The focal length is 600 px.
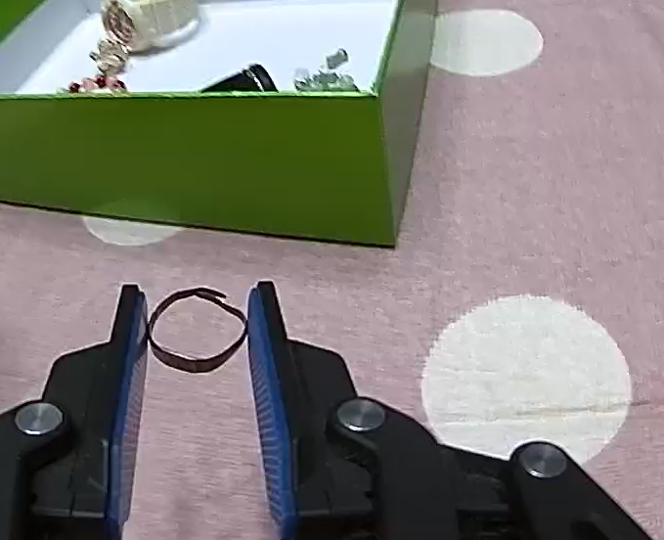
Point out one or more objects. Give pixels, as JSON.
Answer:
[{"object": "thin dark ring", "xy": [197, 341]}]

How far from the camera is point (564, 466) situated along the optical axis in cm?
8.0

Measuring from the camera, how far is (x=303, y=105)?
0.187m

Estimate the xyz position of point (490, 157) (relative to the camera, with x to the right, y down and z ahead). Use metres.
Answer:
(0.072, -0.048, 0.262)

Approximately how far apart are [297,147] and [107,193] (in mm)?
102

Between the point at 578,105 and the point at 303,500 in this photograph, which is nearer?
the point at 303,500

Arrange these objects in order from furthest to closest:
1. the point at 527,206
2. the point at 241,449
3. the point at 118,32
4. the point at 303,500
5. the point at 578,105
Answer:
the point at 118,32
the point at 578,105
the point at 527,206
the point at 241,449
the point at 303,500

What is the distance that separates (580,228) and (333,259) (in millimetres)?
101

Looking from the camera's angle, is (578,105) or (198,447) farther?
(578,105)

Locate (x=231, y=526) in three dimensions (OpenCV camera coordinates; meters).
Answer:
(-0.028, 0.083, 0.179)

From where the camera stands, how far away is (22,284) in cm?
25.2

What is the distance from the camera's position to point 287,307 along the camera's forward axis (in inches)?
9.04

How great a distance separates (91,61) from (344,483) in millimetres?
374

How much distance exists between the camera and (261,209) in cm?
23.6

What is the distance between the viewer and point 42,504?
0.224 feet

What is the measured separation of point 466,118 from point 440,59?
5.3cm

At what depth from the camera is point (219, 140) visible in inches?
8.23

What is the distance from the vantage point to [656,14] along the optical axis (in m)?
0.309
